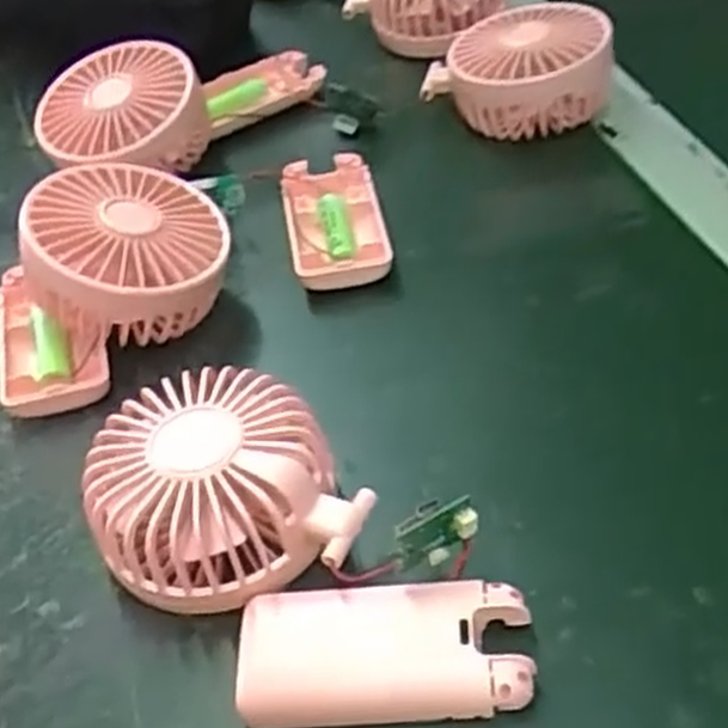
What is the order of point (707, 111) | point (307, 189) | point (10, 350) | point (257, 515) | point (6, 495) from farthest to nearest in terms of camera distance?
1. point (707, 111)
2. point (307, 189)
3. point (10, 350)
4. point (6, 495)
5. point (257, 515)

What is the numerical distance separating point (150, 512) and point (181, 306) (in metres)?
0.13

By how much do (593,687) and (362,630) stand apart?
3.02 inches

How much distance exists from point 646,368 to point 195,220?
20.9 centimetres

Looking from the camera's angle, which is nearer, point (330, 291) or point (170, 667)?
point (170, 667)

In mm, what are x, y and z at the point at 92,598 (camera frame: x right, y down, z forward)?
(-99, 85, 353)

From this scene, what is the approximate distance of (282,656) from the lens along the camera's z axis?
31.4 centimetres

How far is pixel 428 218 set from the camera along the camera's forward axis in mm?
487

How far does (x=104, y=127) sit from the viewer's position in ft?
1.65

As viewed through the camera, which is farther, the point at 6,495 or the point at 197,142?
the point at 197,142

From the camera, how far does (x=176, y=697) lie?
0.33m

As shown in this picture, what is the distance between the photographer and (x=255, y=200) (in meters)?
0.49

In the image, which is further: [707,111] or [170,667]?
[707,111]

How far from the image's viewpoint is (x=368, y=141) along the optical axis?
1.840 feet

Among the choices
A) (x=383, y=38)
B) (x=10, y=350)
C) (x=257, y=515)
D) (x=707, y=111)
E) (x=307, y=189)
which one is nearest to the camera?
(x=257, y=515)

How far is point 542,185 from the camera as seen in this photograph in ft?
1.64

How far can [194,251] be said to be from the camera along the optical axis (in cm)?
43.0

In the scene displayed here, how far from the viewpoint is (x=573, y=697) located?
30.7 cm

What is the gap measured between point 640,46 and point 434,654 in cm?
51.5

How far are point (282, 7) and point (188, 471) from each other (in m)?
0.44

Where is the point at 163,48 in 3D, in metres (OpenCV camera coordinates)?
(-0.106, -0.168, 0.513)

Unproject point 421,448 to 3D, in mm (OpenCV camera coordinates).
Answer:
(23, 34, 389)

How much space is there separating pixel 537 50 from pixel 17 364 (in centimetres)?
31.2
